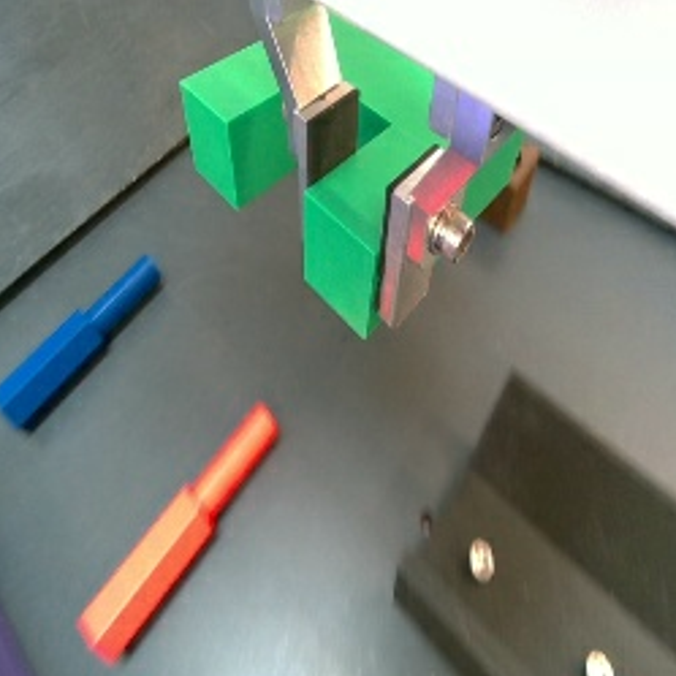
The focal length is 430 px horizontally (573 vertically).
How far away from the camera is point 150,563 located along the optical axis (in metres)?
0.178

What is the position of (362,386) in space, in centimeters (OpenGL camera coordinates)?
(1.3, -2.0, -23.1)

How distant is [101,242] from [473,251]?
0.825 ft

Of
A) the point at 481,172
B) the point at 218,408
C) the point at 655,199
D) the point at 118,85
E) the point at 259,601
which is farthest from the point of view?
the point at 118,85

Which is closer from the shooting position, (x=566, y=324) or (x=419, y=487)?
(x=419, y=487)

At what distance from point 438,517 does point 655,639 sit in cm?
8.8

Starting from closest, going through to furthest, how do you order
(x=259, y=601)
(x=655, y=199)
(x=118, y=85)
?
(x=655, y=199)
(x=259, y=601)
(x=118, y=85)

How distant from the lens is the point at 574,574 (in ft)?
0.585

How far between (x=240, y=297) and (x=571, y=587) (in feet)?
0.675

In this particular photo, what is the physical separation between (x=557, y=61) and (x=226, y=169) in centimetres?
13.5

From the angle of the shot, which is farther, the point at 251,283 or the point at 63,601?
the point at 251,283

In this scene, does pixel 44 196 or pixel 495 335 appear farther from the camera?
pixel 44 196

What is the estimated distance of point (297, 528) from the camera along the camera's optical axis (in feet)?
0.660

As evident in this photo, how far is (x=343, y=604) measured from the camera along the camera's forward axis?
0.186 metres

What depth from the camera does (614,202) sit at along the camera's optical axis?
27.6 centimetres

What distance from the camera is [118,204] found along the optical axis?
0.309 m

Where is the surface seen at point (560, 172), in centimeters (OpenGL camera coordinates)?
(15.2, 8.5, -29.1)

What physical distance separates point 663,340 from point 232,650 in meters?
0.250

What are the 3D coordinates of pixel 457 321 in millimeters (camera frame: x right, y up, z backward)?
(69, 7, -245)

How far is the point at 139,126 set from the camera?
309 millimetres

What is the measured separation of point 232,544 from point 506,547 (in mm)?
125

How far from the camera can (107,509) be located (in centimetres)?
21.1

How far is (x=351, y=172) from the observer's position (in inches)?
5.78
